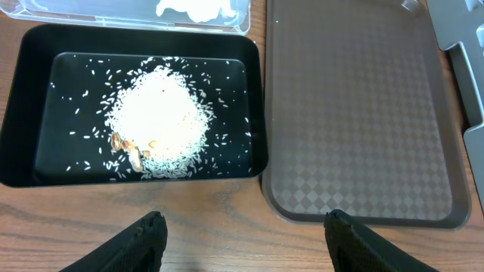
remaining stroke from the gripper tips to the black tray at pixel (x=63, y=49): 26 centimetres
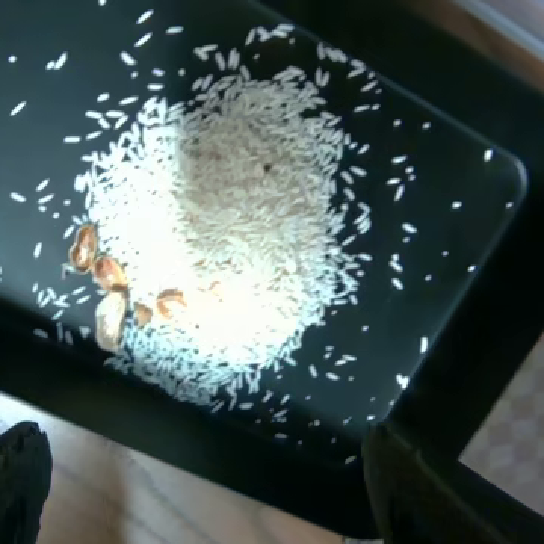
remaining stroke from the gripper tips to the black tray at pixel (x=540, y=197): 14 centimetres
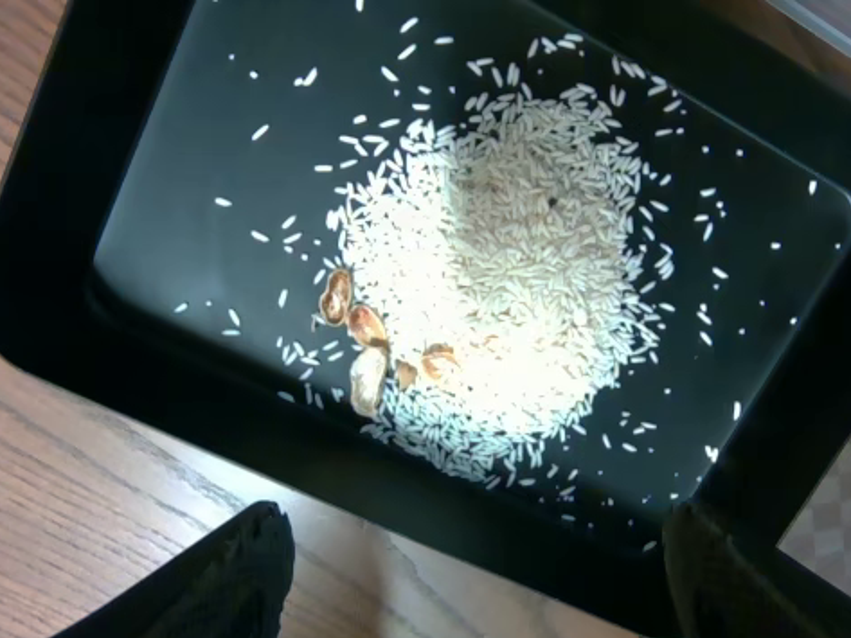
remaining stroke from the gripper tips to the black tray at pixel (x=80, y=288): 12 centimetres
